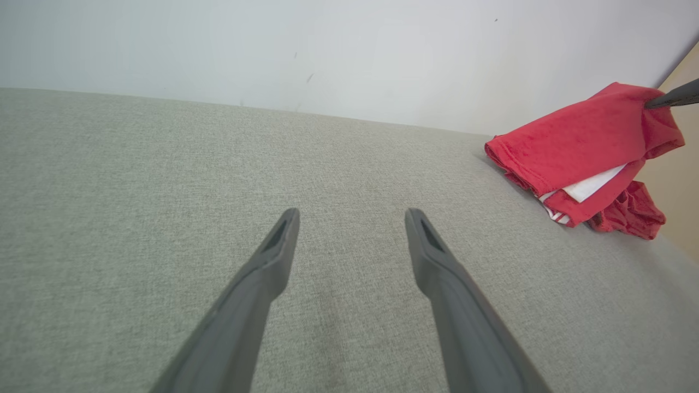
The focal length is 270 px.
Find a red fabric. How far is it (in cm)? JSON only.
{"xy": [603, 134], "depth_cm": 31.4}
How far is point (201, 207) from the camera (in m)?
0.18
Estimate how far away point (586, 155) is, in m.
0.32
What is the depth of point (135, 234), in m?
0.15
